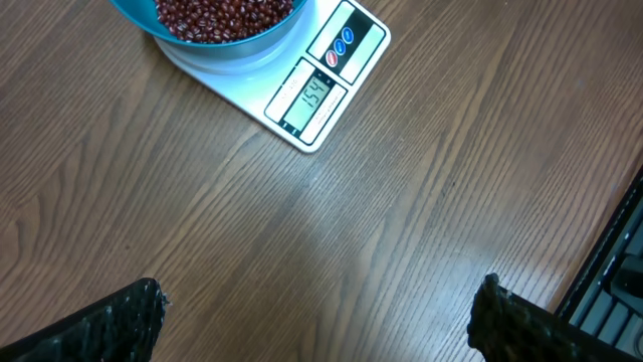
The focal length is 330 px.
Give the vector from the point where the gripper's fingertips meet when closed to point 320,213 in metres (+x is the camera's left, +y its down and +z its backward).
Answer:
(0.000, -0.002, -0.230)

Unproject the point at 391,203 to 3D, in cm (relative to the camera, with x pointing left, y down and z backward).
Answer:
(-7.0, 2.2, -33.2)

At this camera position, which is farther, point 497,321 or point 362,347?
point 362,347

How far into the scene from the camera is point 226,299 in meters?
0.31

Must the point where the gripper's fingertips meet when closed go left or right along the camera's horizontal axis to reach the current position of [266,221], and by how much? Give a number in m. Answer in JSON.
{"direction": "left", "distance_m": 0.053}

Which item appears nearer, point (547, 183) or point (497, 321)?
point (497, 321)

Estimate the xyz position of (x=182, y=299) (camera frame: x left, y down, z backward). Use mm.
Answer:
(133, 111, -309)

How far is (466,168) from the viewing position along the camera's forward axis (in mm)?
342

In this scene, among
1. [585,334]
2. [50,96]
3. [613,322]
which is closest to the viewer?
[585,334]

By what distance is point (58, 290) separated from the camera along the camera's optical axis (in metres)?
0.30

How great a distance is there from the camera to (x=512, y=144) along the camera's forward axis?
348mm

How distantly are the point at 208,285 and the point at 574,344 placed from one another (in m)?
0.30

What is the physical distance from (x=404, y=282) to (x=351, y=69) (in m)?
0.22

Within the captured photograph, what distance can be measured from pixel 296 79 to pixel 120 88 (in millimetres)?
173

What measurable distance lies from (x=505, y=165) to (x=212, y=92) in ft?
1.03

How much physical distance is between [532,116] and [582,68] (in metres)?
0.08

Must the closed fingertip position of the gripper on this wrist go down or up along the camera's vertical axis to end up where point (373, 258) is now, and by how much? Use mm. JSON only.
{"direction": "down", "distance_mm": 43}

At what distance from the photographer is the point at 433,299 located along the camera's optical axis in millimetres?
331

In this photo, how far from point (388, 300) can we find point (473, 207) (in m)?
0.13

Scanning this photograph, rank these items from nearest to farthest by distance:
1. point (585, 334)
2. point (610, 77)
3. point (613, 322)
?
point (585, 334) < point (613, 322) < point (610, 77)

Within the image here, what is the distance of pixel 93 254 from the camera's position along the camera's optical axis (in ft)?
1.00

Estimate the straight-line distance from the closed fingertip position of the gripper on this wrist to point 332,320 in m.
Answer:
0.25

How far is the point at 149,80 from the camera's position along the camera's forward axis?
319 mm

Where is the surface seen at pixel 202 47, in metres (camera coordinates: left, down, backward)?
(0.085, -0.095, -0.230)

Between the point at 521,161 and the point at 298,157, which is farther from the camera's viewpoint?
the point at 521,161

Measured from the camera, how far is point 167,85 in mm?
320

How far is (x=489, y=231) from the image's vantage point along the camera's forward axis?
34.1 centimetres
